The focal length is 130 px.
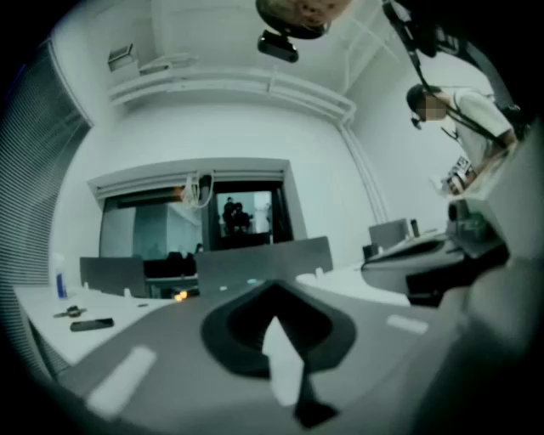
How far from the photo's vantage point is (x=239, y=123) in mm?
1168

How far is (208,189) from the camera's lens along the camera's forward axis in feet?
3.611

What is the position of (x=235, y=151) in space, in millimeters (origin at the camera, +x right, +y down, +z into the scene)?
(-334, -584, 1028)

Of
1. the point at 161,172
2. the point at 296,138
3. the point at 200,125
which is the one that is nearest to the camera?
the point at 161,172

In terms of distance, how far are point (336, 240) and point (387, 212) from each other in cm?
96.1

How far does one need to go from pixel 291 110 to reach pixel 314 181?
1.272 m

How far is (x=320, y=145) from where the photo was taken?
142.1 cm

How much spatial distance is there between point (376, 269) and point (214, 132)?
56.94 inches

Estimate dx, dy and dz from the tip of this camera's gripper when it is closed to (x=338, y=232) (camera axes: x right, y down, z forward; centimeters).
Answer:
(58.1, 7.6, 96.5)

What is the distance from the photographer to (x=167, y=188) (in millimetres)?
1134

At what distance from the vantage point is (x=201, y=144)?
3.164 ft

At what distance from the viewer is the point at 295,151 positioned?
4.048 ft

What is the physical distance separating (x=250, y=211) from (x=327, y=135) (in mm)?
1534

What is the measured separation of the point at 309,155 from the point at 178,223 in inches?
60.55

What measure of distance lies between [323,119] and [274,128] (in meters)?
1.120

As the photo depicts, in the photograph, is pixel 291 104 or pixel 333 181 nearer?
pixel 333 181

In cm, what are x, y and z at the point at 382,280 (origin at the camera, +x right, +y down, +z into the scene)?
(9.6, 5.5, 8.5)

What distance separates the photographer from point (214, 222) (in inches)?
44.34

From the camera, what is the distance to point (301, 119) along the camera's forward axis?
1522mm

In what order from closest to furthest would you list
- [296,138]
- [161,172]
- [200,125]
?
1. [161,172]
2. [200,125]
3. [296,138]

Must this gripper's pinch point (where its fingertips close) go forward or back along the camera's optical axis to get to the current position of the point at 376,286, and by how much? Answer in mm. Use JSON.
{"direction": "back", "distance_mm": 22}

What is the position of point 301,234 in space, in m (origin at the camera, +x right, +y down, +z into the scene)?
(0.240, 0.145, 1.071)

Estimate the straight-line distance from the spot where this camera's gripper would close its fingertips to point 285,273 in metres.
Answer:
0.630

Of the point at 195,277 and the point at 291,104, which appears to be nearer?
the point at 195,277

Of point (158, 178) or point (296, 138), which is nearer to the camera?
point (158, 178)

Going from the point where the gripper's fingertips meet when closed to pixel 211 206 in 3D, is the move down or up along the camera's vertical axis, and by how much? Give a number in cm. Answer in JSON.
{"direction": "up", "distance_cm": 16.3}

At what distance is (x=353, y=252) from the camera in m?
1.066
